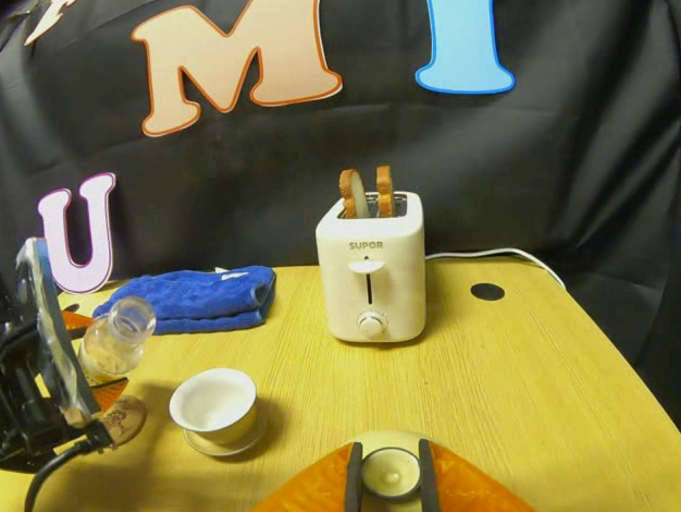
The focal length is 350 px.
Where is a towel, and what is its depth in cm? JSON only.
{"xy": [199, 300], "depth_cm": 49.9}
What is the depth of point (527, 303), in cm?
51.4
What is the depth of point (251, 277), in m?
0.563
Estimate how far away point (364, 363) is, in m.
0.410
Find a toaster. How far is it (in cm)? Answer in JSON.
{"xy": [369, 245], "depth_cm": 36.7}
